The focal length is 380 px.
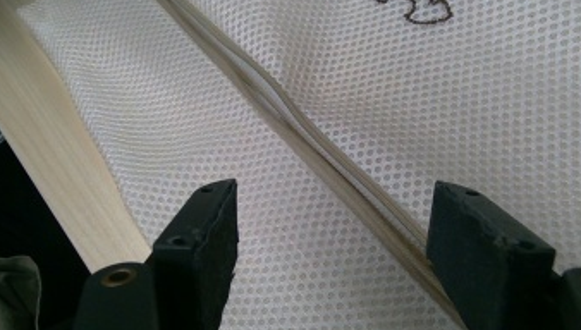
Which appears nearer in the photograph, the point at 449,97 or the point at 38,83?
the point at 449,97

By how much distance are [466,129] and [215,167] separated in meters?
0.115

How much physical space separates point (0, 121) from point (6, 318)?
149mm

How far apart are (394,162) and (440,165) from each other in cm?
1.9

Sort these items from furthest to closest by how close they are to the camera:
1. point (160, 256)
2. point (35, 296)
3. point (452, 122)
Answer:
point (35, 296), point (452, 122), point (160, 256)

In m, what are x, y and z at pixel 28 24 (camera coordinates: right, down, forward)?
(-0.183, -0.098, 0.266)

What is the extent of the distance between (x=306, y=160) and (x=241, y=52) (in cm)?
7.2

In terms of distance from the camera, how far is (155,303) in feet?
0.200

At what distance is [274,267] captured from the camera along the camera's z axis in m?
0.159

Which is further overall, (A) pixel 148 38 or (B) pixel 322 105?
(A) pixel 148 38

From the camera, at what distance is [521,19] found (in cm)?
16.5

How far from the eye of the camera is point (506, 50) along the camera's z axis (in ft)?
0.534

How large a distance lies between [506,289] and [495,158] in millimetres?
96

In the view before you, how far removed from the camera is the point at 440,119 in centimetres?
16.0

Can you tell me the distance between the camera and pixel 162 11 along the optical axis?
231 millimetres

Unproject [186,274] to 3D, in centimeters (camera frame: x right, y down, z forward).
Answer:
(-1.9, 2.0, 6.9)

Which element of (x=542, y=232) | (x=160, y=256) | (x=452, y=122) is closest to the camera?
(x=160, y=256)

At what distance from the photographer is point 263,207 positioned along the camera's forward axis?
0.555ft

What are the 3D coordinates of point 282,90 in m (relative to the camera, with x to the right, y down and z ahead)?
(-0.004, -0.036, 0.183)

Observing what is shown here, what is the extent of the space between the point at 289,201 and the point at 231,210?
0.238 feet

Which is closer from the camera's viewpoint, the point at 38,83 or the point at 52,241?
the point at 38,83

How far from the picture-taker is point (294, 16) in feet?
0.646

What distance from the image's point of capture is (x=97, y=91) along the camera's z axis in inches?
8.87
